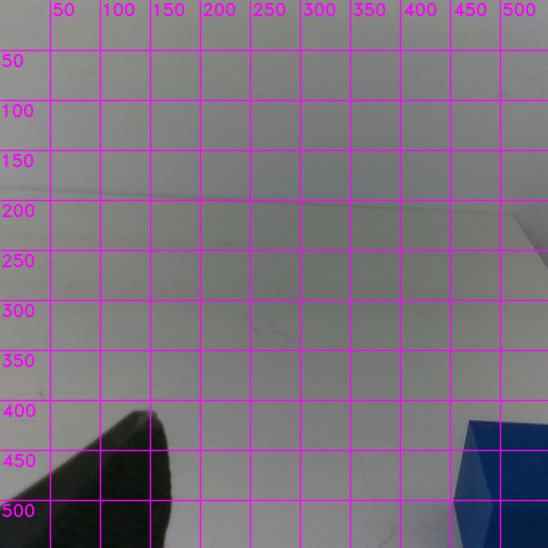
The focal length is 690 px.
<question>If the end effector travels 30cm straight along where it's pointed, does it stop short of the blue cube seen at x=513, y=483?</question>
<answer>no</answer>
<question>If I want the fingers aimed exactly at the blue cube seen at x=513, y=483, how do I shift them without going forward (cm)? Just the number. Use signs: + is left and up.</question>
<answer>(-5.8, -9.8)</answer>
